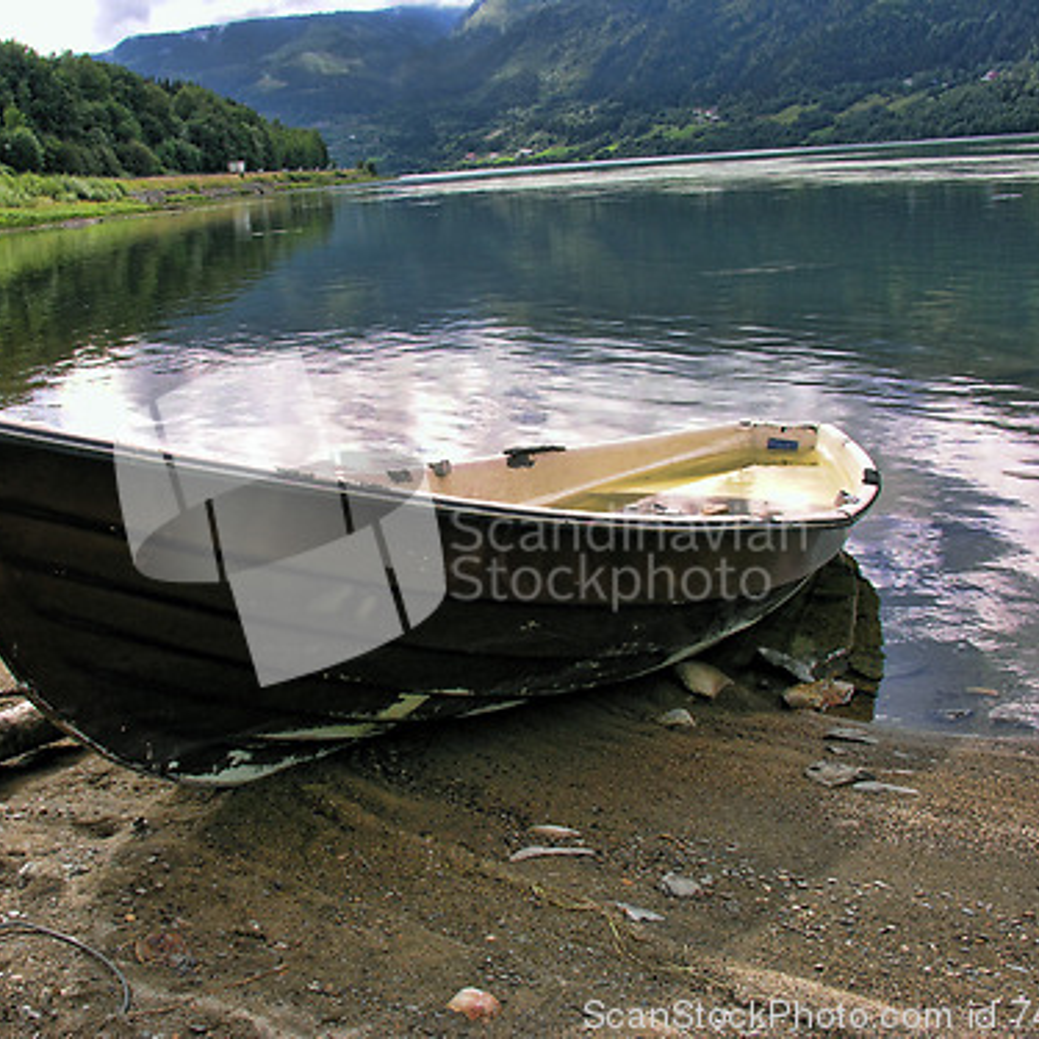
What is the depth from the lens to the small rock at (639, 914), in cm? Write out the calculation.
Opposite edges: (614, 907), (664, 920)
Real size across the view ≈ 20.8 cm
Size in pixels = √((664 - 614)² + (920 - 907)²) = 52 px
Focal length ≈ 1020 px
Distance from the camera = focal length · real size / size in pixels = 1020 · 20.8 / 52 = 408.0 cm
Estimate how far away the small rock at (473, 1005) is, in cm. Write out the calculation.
Opposite edges: (453, 996), (498, 1012)
Real size across the view ≈ 16.7 cm
Size in pixels = √((498 - 453)² + (1012 - 996)²) = 48 px
Distance from the camera = focal length · real size / size in pixels = 1020 · 16.7 / 48 = 354.9 cm
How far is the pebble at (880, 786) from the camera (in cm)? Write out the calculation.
Opposite edges: (850, 785), (917, 790)
Real size across the view ≈ 35.1 cm
Size in pixels = √((917 - 850)² + (790 - 785)²) = 67 px
Distance from the camera = focal length · real size / size in pixels = 1020 · 35.1 / 67 = 534.4 cm
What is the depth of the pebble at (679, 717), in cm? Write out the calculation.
Opposite edges: (656, 720), (695, 719)
Real size across the view ≈ 23.5 cm
Size in pixels = √((695 - 656)² + (720 - 719)²) = 39 px
Distance from the camera = focal length · real size / size in pixels = 1020 · 23.5 / 39 = 614.6 cm
